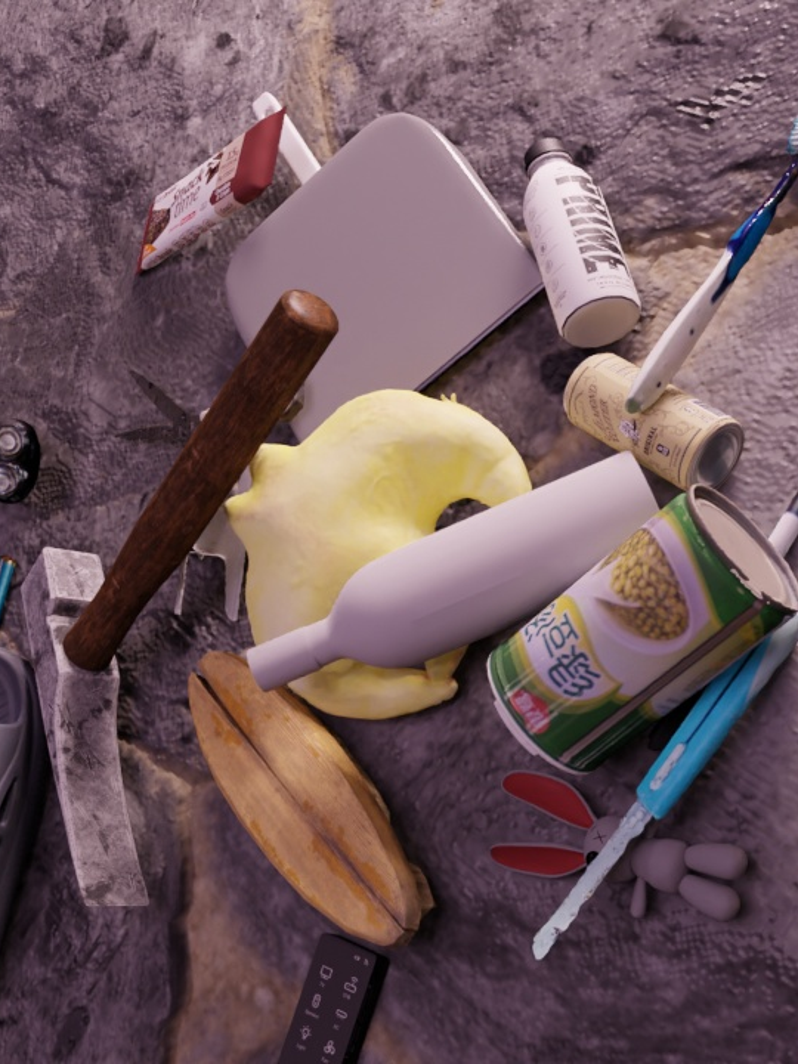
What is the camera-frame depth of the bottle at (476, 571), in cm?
61.5
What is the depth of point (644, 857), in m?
0.556
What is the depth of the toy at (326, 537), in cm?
67.8
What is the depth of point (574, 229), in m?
0.662
